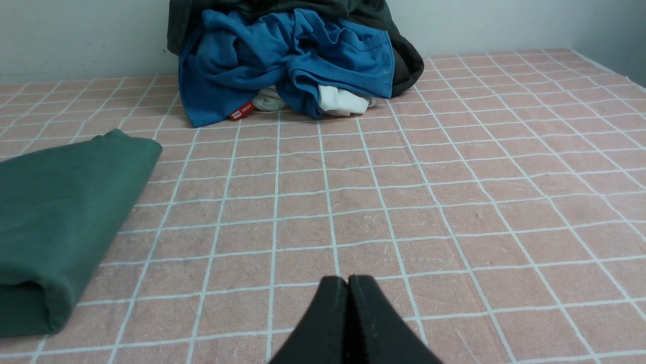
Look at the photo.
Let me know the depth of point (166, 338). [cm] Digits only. 30
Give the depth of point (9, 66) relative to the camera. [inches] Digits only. 28
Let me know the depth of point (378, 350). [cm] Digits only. 8
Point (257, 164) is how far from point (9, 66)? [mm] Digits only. 496
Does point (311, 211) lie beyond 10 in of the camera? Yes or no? yes
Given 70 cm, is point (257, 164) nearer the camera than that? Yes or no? yes
